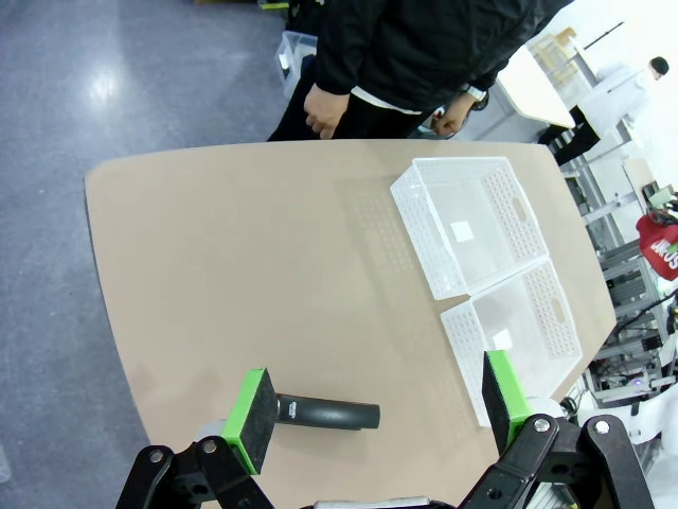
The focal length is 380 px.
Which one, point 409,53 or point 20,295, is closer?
point 409,53

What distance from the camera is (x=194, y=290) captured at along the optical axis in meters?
0.397

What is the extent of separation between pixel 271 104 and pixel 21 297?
52.86 inches

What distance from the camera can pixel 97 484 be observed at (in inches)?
33.93

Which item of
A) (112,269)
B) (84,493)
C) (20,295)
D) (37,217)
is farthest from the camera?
(37,217)

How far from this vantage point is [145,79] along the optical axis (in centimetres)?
139.5

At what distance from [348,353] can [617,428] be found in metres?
0.404

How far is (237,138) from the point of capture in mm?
1538

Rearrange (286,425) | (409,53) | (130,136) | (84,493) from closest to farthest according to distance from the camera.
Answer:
(286,425) → (409,53) → (84,493) → (130,136)

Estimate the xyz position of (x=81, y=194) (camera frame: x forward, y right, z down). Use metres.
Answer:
(1.124, -0.905, -0.230)

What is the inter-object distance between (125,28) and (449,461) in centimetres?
206.9

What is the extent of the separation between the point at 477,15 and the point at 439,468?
27.65 inches

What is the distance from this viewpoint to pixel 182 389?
356mm

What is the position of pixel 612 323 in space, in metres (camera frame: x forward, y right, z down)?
(0.929, 0.814, 0.190)

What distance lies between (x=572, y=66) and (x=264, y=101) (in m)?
2.501

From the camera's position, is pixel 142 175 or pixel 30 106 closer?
pixel 142 175

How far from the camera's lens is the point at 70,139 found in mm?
1148

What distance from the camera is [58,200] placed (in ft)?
3.518

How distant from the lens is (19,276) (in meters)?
0.930

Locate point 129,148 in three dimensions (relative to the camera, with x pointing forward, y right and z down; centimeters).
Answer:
(127.2, -79.6, -42.3)

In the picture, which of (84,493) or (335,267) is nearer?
(335,267)

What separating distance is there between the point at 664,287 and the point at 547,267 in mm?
1855

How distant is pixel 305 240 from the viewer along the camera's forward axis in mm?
491
